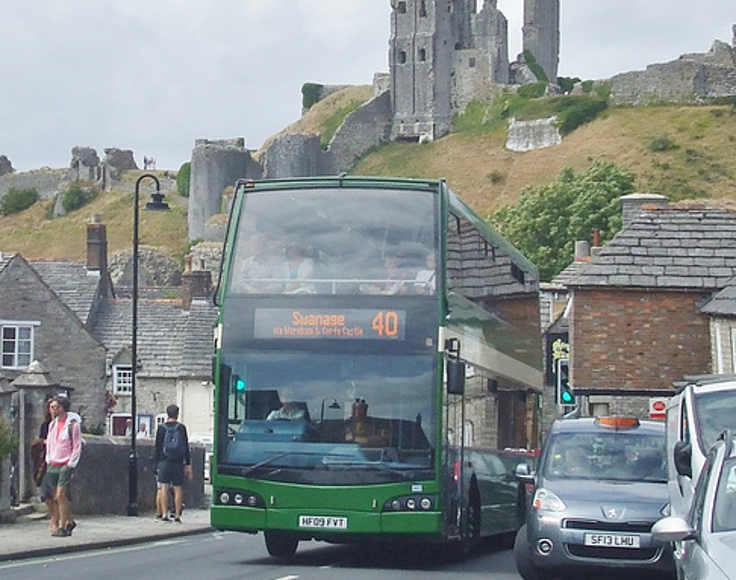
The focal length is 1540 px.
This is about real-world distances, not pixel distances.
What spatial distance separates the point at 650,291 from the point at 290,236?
1723 centimetres

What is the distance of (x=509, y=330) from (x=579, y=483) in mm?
5386

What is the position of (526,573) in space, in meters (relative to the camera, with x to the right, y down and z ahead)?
(1.67, 3.00, 16.31)

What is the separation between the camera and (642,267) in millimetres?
33449

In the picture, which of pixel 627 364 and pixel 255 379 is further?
pixel 627 364

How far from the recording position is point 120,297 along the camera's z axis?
236ft

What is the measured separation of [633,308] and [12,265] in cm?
2080

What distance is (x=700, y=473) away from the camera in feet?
37.4

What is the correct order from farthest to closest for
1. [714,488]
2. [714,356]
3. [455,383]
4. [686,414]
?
[714,356], [455,383], [686,414], [714,488]

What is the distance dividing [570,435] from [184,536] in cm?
828

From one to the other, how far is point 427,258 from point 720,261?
17985 mm

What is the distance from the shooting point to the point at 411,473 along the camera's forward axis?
55.6 ft

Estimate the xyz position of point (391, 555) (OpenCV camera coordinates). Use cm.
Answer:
(31, 352, 2050)

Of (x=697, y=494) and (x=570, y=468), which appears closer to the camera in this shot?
(x=697, y=494)

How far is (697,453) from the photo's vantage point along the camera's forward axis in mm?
12767

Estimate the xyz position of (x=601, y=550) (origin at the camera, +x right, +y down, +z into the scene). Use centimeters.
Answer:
(239, 266, 1569)

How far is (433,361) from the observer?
16948 mm

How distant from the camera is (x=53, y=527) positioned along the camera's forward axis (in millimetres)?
20539

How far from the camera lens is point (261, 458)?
1724cm

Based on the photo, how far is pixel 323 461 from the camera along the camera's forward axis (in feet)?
56.1

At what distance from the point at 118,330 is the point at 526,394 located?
3713cm

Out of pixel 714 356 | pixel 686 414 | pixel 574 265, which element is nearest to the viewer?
pixel 686 414

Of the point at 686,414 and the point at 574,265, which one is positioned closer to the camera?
the point at 686,414
